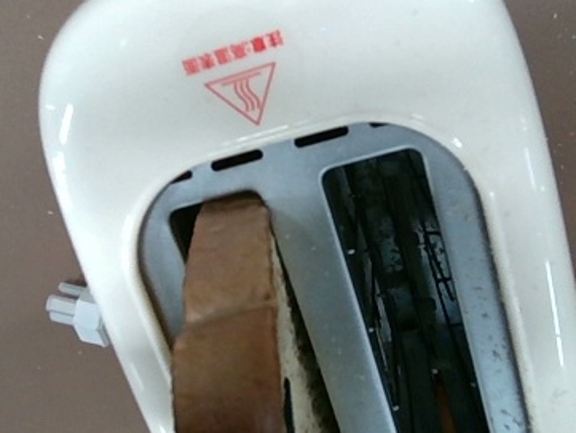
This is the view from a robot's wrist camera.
At what distance from the camera does the spot at pixel <18, 213> appear, in inches? Leave out the unit.
=> 13.5
Camera distance of the spot at pixel <455, 120>, in inches? Leave out the unit.
=> 5.5
How much further from the lens than the spot at pixel <343, 176> is the spot at pixel <75, 371>, in inches? Leave out the unit.
=> 8.9
Is the spot at pixel <171, 117> out past 2.6 inches from the camera?
=> yes
From where the camera is, is the spot at pixel <423, 82> the more distant one compared to the spot at pixel <399, 369>?
=> no
